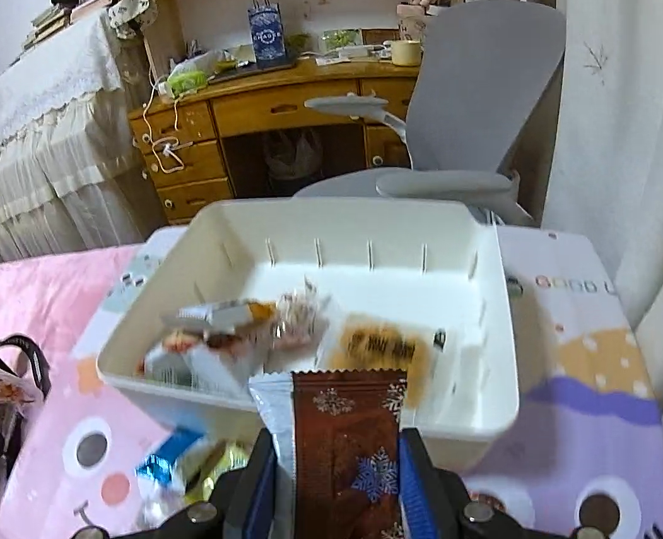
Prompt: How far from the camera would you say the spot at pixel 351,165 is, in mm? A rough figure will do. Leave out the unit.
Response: 1672

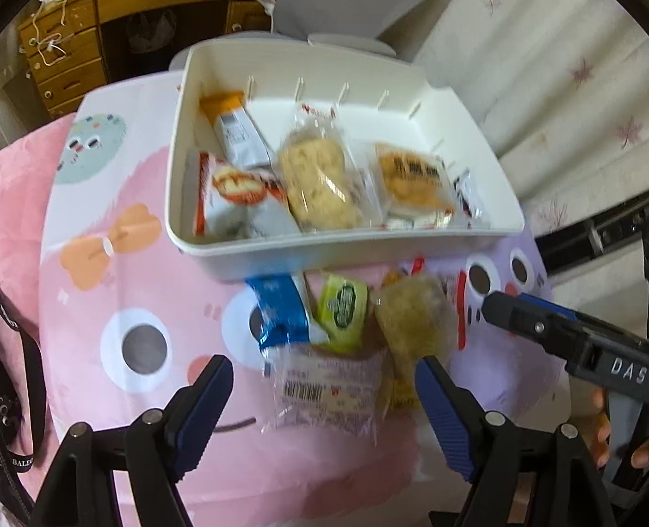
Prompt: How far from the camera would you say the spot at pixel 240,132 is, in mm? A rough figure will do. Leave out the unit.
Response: 255

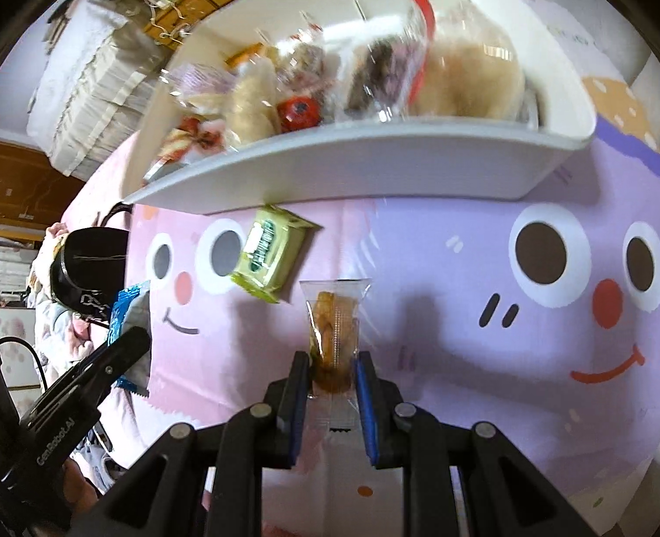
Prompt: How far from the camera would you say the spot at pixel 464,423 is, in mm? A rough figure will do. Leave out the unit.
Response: 129

